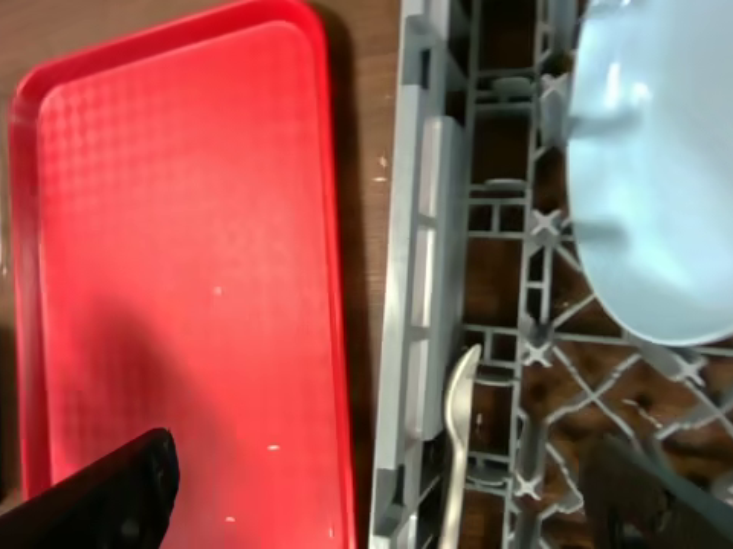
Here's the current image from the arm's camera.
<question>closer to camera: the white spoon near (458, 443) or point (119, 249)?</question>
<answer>the white spoon near (458, 443)</answer>
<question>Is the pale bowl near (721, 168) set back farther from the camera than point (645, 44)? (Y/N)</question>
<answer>N</answer>
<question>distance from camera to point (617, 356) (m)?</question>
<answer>Around 0.256 m.</answer>
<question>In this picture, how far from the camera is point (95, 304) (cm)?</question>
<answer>That's 40.3 cm.</answer>
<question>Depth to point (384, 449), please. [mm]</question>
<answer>It's 206 mm away.</answer>
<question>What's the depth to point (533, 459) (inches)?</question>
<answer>Close to 8.3 in.</answer>
